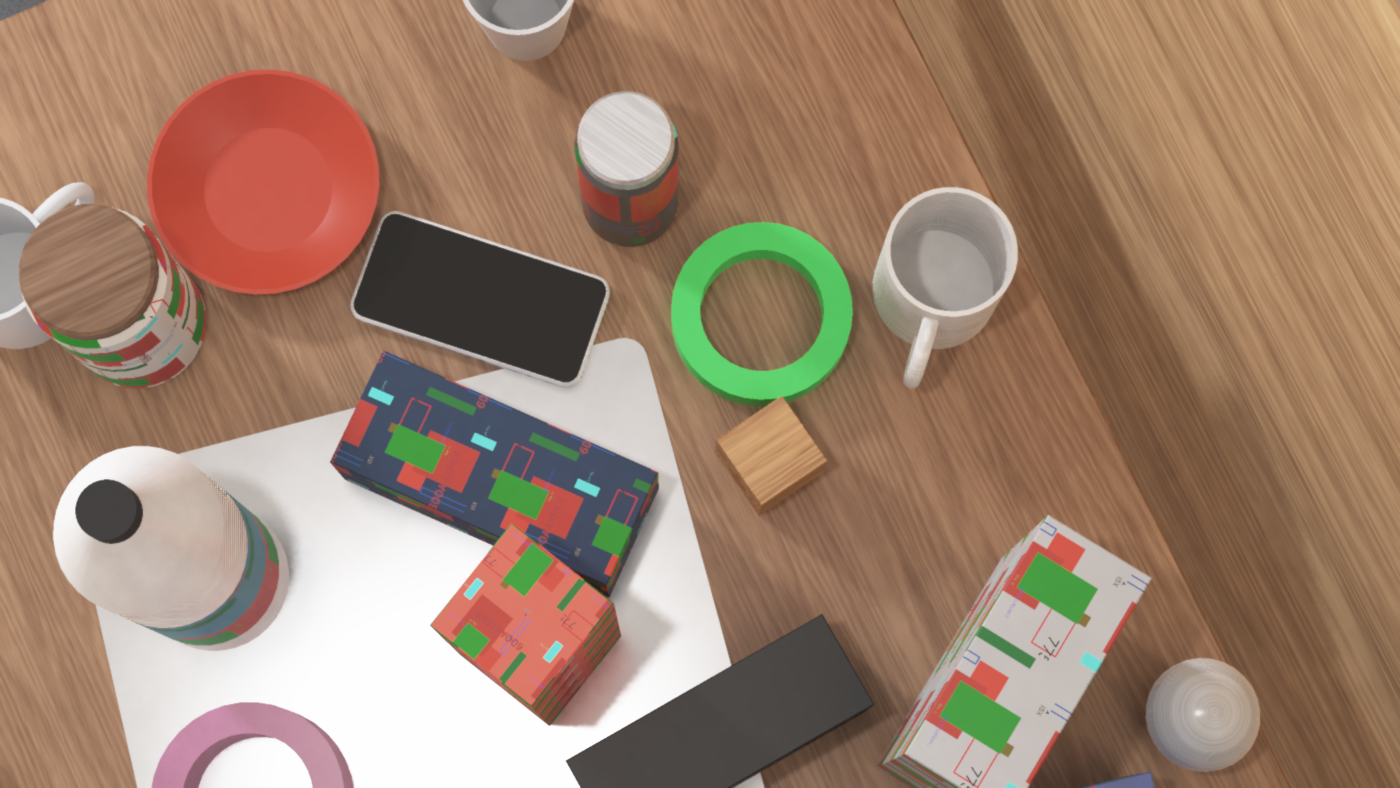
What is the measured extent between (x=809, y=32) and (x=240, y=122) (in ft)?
1.188

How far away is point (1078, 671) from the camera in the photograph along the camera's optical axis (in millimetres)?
1360

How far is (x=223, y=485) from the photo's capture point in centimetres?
157.4

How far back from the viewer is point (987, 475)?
1581mm

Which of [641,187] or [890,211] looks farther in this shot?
[890,211]

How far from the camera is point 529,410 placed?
5.199 feet

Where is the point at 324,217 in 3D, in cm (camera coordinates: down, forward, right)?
(-11.0, 160.2, -23.4)

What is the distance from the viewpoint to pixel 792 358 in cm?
159.3

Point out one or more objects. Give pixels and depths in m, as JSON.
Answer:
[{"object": "box", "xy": [494, 470], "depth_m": 1.506}, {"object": "mug", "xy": [943, 271], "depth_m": 1.600}]

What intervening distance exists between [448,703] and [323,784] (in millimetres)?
97

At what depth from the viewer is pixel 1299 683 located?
1740 mm

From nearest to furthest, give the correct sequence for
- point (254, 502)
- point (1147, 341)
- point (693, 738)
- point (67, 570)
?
point (67, 570)
point (693, 738)
point (254, 502)
point (1147, 341)

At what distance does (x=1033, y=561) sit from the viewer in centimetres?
137.0

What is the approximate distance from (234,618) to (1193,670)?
1.825 ft

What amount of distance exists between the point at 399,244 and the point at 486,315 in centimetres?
7.1

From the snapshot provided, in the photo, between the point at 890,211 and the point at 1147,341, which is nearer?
the point at 890,211

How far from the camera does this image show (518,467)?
150.6cm

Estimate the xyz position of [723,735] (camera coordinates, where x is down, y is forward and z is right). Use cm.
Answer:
(19.6, 147.6, 1.3)
